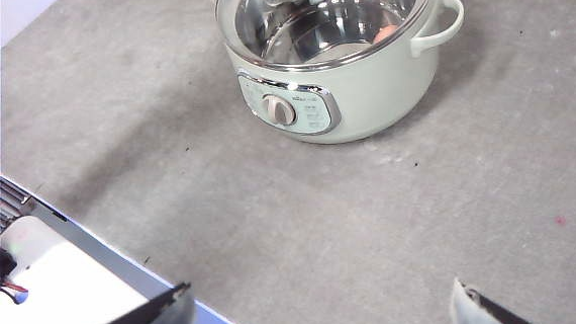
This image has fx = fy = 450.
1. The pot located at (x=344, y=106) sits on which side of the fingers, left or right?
Right
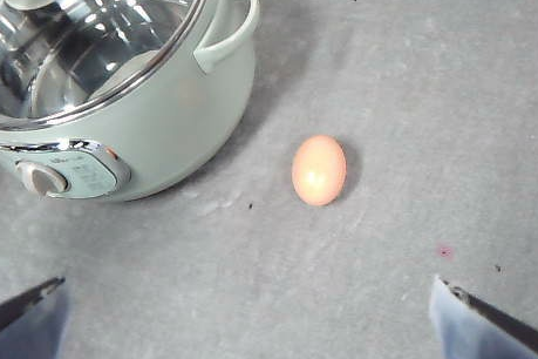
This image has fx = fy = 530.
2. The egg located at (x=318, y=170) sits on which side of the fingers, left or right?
Right
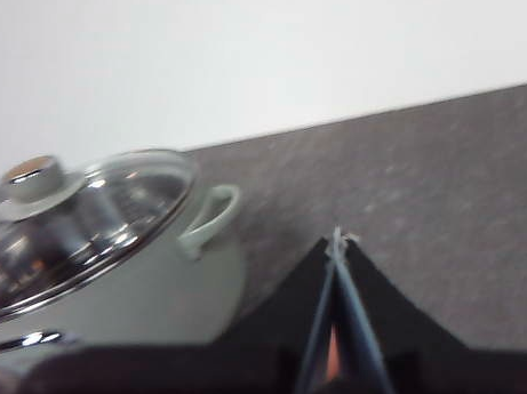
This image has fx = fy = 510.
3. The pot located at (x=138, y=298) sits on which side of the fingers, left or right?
Left
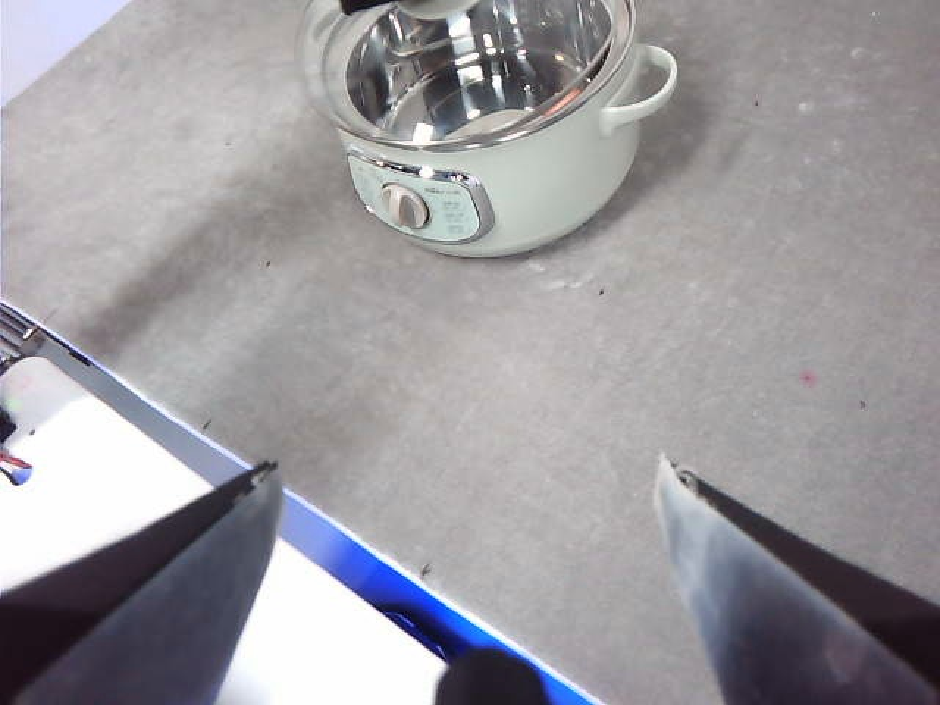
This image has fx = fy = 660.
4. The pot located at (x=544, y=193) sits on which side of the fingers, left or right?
Right
